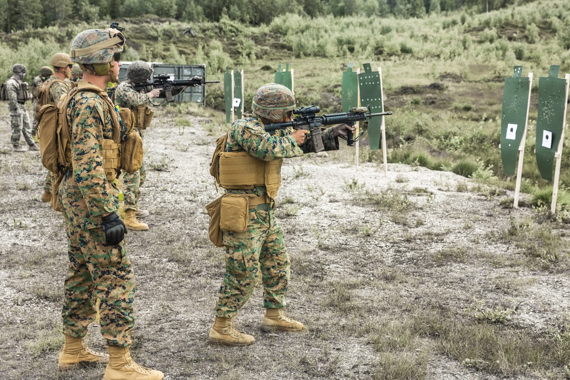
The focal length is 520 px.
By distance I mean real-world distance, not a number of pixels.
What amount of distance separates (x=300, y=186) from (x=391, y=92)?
409 inches

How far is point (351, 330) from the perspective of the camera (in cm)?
400

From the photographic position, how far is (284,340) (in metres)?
3.84

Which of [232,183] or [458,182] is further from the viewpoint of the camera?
[458,182]

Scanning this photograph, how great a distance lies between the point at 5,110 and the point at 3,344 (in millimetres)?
13414

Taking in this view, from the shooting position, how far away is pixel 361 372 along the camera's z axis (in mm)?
3414

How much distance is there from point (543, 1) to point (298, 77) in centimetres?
2164

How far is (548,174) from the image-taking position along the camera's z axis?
6.96m

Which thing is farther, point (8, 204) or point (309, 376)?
point (8, 204)

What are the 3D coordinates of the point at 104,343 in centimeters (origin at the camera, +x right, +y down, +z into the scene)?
(-132, 112, 379)

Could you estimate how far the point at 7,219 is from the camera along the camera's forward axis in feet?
22.6

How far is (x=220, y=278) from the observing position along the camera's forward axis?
516 centimetres

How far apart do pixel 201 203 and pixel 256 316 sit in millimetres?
3656

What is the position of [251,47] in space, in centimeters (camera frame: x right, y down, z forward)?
(-176, -752, 2736)

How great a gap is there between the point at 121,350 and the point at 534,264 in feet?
13.6

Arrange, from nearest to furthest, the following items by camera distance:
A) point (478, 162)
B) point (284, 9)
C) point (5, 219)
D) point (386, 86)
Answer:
point (5, 219)
point (478, 162)
point (386, 86)
point (284, 9)

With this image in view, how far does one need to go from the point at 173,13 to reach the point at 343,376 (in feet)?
132

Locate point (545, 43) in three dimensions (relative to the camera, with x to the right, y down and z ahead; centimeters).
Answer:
(1211, -680, 2409)

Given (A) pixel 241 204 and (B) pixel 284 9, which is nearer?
(A) pixel 241 204

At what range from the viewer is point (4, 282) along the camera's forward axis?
16.3ft

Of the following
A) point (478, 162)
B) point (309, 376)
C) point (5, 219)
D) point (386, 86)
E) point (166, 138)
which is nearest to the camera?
point (309, 376)

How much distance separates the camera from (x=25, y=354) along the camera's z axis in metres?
3.60

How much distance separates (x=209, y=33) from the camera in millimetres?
30156
